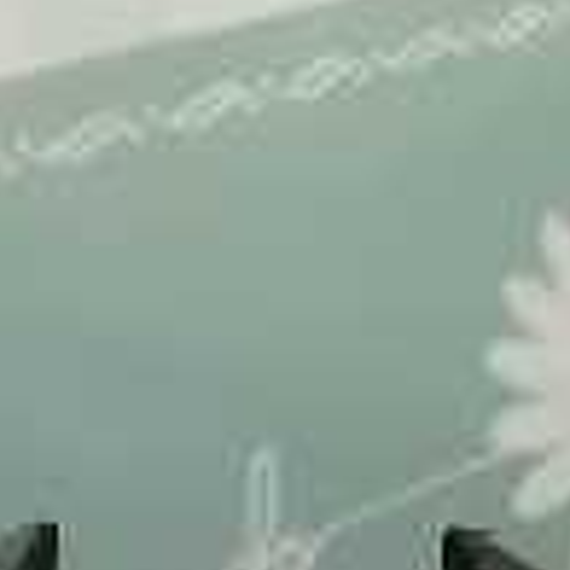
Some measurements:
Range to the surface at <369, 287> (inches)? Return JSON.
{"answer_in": 15.1}

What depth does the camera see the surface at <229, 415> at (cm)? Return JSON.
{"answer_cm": 36.0}

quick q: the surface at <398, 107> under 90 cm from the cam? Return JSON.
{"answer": true}

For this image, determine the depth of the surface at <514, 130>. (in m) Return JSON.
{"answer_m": 0.410}

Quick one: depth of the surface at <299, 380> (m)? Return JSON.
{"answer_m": 0.370}

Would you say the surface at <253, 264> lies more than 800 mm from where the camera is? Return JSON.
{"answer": false}

